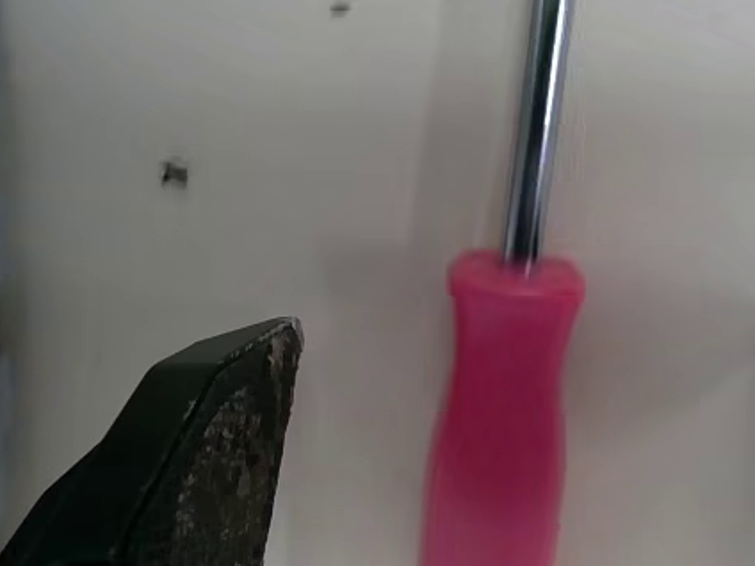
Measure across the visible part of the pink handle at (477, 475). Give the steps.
True size ~ 1.9 cm
Edges: (429, 470), (562, 484)
Apparent size = sqrt((562 - 429)**2 + (484 - 470)**2) = 134 px
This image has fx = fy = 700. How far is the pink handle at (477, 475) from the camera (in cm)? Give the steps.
Distance = focal length * true size / apparent size = 700 * 1.9 / 134 = 9.9 cm
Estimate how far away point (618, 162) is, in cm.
9.4
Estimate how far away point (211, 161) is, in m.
0.096
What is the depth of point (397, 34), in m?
0.091
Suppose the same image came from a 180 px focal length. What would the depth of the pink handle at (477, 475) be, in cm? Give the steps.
Distance = focal length * true size / apparent size = 180 * 1.9 / 134 = 2.6 cm
